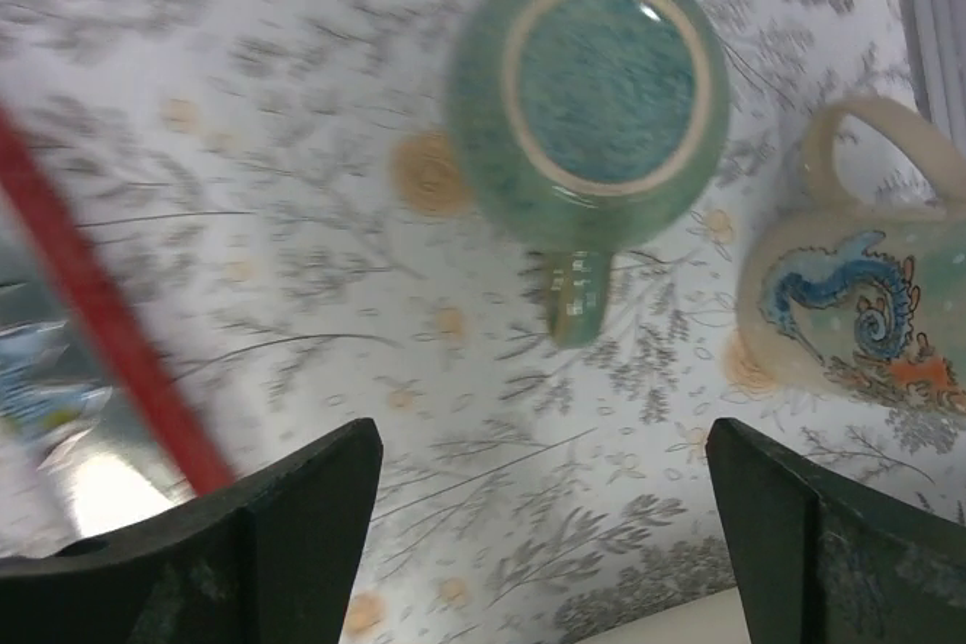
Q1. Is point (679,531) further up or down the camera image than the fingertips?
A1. down

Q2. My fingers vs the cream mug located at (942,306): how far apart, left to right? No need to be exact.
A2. right: 12 cm

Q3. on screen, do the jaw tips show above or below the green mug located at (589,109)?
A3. below

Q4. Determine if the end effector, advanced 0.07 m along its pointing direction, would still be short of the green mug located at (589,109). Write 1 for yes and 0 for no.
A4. 1

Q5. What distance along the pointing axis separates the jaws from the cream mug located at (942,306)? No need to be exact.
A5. 6 cm

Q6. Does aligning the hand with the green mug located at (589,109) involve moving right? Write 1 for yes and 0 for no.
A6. 1

